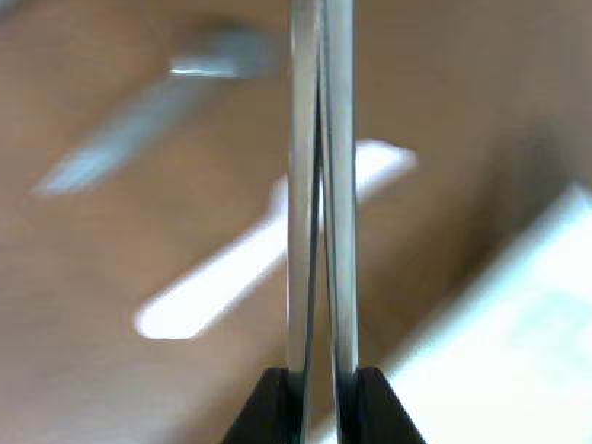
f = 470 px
[request] Find out if the thin metal utensil near (146, 125) is farther than 50 cm from the camera
Reply YES or NO.
[reply] NO
[request] What's the depth of pixel (118, 290) in this frame in centimetres?
[reply] 25.1 cm, roughly.
[request] What distance is pixel (79, 47) from the camera at in centimetres?
[reply] 23.2 cm from the camera.
[request] From pixel (146, 165), how far is the thin metal utensil near (146, 125) in centimetres?
[reply] roughly 2.0 cm
[request] Please tell me the depth of pixel (243, 79) as seen from the camera. Answer in centimetres.
[reply] It's 26.0 cm away.
[request] Is it pixel (435, 303) or pixel (146, 165) that's closer to the camera?
[reply] Pixel (146, 165), it seems.
